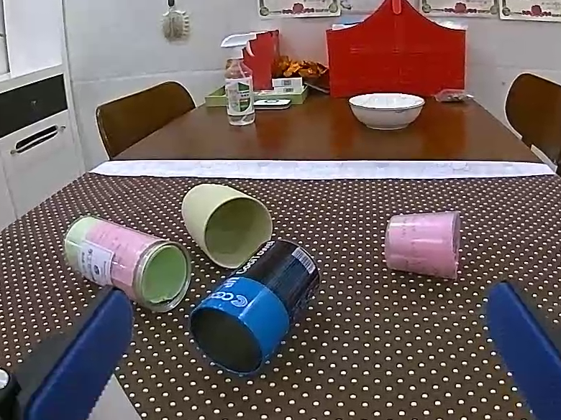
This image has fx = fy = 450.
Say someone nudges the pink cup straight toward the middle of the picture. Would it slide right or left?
Left

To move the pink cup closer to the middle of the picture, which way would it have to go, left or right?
Left

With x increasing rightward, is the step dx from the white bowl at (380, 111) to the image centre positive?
No

